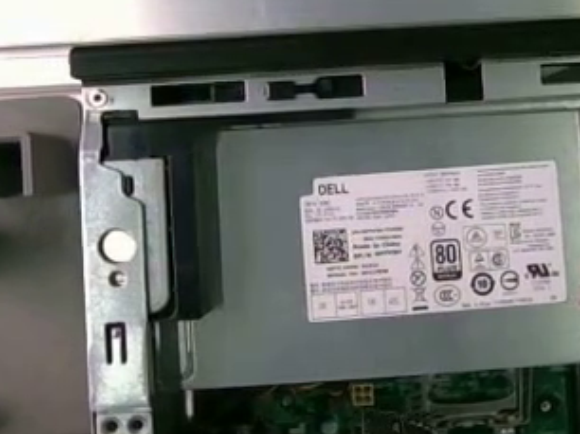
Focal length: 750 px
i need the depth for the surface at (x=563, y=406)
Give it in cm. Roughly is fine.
36 cm
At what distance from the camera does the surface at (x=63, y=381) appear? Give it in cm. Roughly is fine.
39 cm
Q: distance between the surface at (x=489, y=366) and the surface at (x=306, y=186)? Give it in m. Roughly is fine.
0.08 m
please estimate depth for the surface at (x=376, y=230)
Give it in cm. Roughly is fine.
22 cm
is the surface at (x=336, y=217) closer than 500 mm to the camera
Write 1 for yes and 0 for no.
1
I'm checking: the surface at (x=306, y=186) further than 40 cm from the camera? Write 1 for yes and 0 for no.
0
